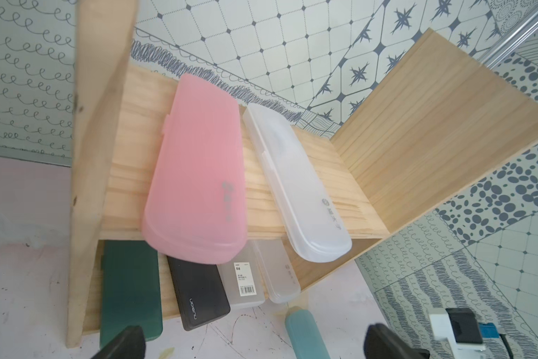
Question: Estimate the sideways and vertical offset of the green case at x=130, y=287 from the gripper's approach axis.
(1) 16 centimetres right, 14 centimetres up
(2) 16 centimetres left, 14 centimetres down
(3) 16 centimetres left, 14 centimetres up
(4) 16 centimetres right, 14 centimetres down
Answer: (2) 16 centimetres left, 14 centimetres down

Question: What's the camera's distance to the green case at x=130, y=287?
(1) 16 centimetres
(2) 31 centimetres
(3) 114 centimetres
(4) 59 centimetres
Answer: (2) 31 centimetres

